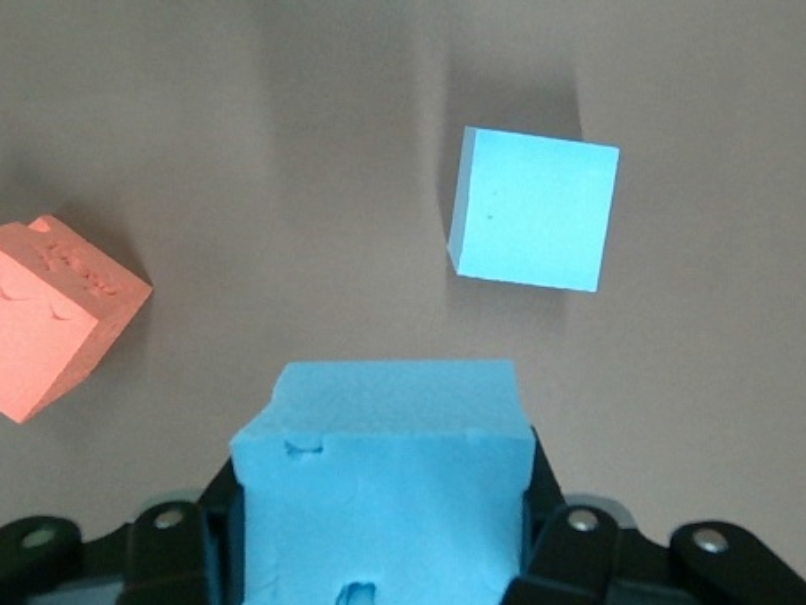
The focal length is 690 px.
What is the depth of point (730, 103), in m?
0.339
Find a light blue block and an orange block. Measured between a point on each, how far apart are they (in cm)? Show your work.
Light blue block: at (379, 480), depth ≈ 12.7 cm
Orange block: at (23, 326), depth ≈ 28.1 cm
Offset across the image ≈ 16.0 cm
Depth offset = 28.1 - 12.7 = 15.4 cm
Straight-line distance = √(offset across the image² + depth offset²) = √(16.0² + 15.4²) = 22.2 cm
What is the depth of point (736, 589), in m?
0.096
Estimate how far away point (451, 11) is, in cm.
32.7
